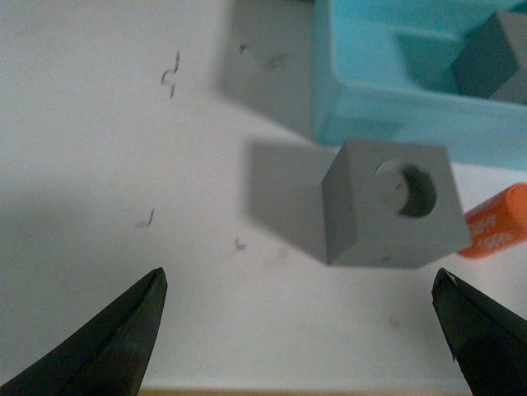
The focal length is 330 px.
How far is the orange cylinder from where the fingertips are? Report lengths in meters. 0.253 m
